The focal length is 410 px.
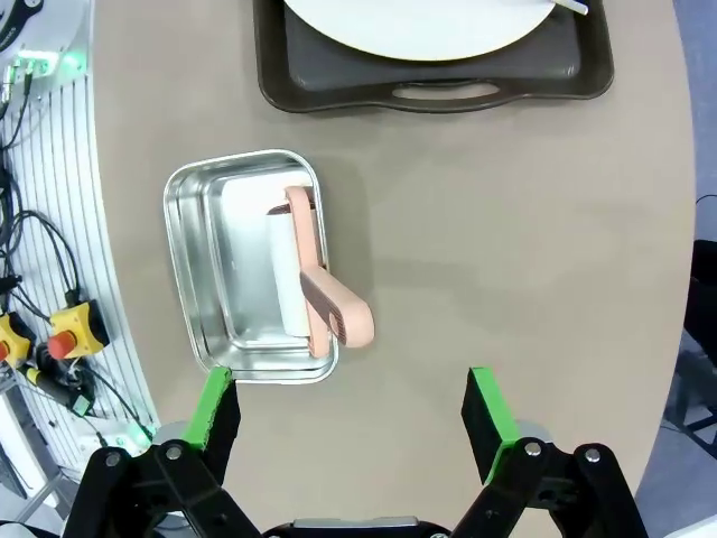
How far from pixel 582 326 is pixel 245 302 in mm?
317

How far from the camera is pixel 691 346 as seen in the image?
3.931 ft

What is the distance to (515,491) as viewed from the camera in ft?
0.27

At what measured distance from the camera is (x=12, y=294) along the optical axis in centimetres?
57.9

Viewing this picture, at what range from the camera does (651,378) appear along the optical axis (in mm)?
347

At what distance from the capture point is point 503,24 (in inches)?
10.32

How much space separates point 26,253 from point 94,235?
199 mm

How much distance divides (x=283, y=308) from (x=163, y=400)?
22.4 cm

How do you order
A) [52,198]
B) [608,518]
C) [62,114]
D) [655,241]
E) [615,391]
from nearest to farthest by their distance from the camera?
[608,518], [655,241], [615,391], [62,114], [52,198]

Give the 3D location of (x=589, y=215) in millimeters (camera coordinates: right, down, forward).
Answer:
(201, -52, 315)

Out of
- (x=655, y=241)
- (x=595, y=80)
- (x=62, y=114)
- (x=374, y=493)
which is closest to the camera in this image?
(x=595, y=80)

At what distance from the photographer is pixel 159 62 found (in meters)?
0.32

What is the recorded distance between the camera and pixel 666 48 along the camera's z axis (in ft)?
0.85

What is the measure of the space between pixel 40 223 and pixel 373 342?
601mm

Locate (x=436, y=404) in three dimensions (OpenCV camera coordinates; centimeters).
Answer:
(7.4, 12.5, 37.8)

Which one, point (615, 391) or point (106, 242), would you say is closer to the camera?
point (615, 391)

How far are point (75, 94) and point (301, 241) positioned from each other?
50.8 cm

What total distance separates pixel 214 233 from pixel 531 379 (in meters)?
0.33

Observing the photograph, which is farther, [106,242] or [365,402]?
[106,242]

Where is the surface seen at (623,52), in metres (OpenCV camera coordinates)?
(0.236, -0.200, 0.270)

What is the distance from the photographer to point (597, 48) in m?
0.26

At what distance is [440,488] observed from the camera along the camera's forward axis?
1.335 ft
